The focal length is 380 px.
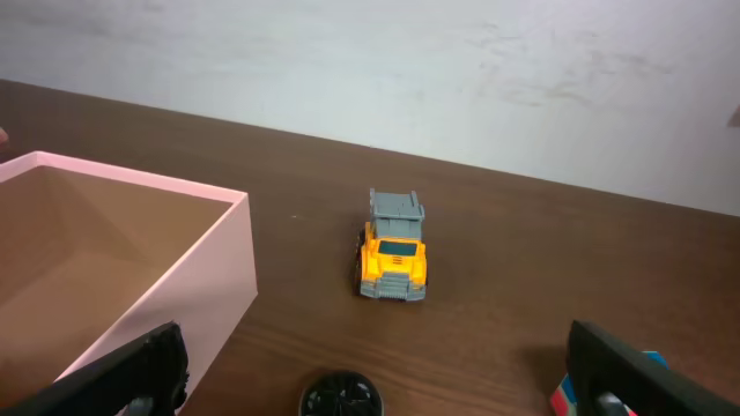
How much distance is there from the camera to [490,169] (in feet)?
1.97

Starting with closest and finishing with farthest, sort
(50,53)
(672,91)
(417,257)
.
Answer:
(417,257)
(672,91)
(50,53)

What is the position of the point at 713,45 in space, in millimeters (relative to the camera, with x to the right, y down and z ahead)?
(438, -203, 470)

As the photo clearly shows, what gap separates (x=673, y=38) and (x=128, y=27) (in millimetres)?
829

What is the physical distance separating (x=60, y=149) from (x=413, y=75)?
20.36 inches

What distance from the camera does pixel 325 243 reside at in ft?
1.31

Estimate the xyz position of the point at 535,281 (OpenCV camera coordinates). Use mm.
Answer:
(172, 76, 380)

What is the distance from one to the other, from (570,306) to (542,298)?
25 mm

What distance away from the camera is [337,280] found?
0.35 meters

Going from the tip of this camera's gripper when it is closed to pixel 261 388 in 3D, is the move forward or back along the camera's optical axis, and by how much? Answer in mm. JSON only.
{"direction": "forward", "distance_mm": 161}

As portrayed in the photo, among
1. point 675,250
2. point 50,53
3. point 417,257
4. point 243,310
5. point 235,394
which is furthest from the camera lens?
point 50,53

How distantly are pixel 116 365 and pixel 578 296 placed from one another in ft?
1.29

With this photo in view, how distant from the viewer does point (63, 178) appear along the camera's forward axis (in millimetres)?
305

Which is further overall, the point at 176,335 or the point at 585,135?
the point at 585,135

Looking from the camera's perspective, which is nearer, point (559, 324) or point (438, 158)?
point (559, 324)

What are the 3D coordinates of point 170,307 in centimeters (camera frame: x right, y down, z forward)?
(-10.7, 5.5, 20.4)

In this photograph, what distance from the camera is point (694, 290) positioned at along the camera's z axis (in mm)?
390

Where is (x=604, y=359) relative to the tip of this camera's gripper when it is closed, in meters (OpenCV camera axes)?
(0.051, -0.002, -0.016)

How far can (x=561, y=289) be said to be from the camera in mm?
371

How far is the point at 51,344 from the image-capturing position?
10.53 inches

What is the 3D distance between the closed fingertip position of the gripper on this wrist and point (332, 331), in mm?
220

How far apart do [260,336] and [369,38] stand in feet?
1.49

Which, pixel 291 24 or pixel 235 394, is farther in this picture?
pixel 291 24

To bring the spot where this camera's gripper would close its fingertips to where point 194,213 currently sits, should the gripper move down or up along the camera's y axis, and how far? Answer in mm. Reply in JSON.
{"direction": "up", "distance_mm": 30}

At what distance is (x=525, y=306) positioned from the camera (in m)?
0.35

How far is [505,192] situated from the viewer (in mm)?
539

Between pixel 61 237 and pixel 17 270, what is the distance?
0.04 metres
